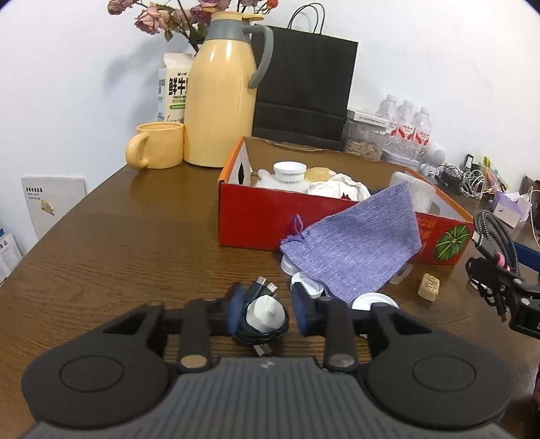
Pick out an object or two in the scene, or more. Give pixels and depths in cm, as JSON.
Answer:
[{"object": "brown table", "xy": [101, 243], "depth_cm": 23.4}]

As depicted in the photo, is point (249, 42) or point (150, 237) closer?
point (150, 237)

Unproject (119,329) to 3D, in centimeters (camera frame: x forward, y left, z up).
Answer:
(7.5, 5.4, -3.8)

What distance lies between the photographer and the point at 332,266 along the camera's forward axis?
0.232 m

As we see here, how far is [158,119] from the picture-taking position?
0.514m

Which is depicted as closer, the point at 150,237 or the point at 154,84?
the point at 150,237

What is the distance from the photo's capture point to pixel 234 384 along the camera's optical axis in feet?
0.165

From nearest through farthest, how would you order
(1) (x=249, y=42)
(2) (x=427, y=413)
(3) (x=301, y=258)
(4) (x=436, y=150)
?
(2) (x=427, y=413)
(3) (x=301, y=258)
(1) (x=249, y=42)
(4) (x=436, y=150)

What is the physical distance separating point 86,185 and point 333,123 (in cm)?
84.2

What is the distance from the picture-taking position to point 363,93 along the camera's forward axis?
0.623 m

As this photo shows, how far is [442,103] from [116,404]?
3.124ft

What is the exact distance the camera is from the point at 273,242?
25.5 cm

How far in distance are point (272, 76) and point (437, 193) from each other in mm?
435

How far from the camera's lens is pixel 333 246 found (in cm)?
24.4

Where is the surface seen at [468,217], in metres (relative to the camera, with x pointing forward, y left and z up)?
(0.266, -0.275, 0.010)

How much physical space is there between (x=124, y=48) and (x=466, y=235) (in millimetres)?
914

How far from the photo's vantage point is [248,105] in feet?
1.430

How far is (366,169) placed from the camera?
0.445 meters
